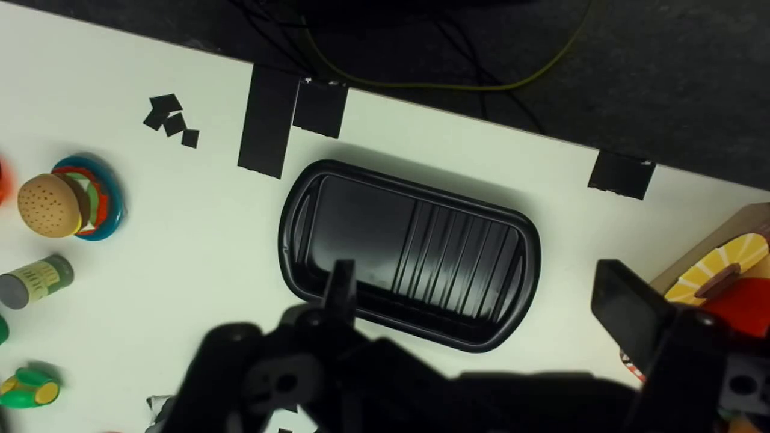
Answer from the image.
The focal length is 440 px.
Should the camera swing right or left to bring the blue plate at (x=73, y=161) toward the centre of the view? -> Left
Because of the blue plate at (x=73, y=161), which side of the frame is the safe lane, right or left? -> Right
If you read the photo like a line of Hebrew text, does the toy burger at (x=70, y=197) come after or before the middle? -> After
